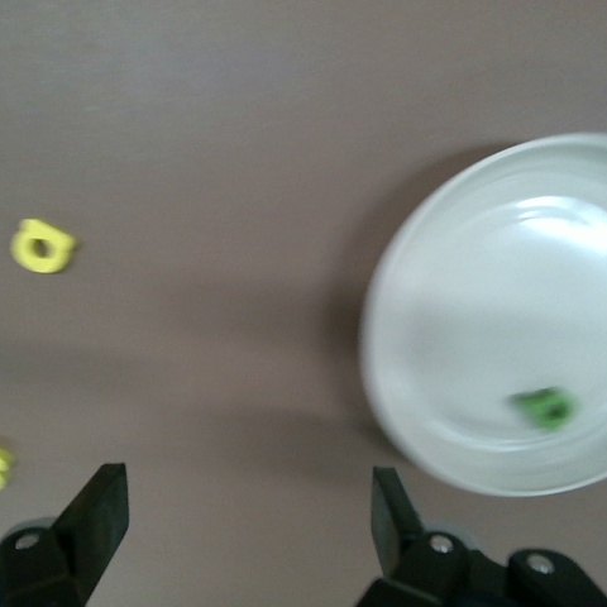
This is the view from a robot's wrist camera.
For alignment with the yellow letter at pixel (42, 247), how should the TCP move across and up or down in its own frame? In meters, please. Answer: left by 0.116, up by 0.079
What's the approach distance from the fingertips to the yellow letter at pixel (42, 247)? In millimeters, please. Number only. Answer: 104
